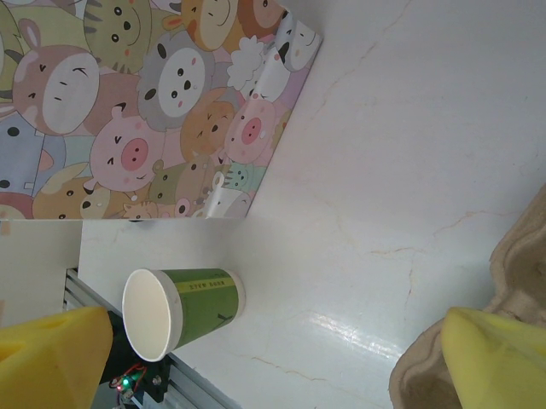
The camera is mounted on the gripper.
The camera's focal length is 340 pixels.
Give me the range from the camera to the brown pulp cup carrier. Give it in centimetres. Tell me briefly. Answer: 23.5 centimetres, roughly.
Figure out the distance from the fingertips to the lidless green cup. Give it in centimetres. Answer in a sentence. Answer: I'd put it at 23.2 centimetres.
Which way should the end effector shift to line up with the cartoon-printed paper gift bag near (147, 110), left or right? Answer in a sentence. Answer: I'd say left.
If I'm looking through this camera, how far away is the cartoon-printed paper gift bag, in centimetres? Tell me briefly. Answer: 24.1 centimetres.
Calculate the gripper-frame translation, excluding approach, that aligns the gripper with the brown pulp cup carrier. Give it in centimetres. Answer in a sentence. Answer: Slide 10.3 centimetres to the right and 14.8 centimetres down.
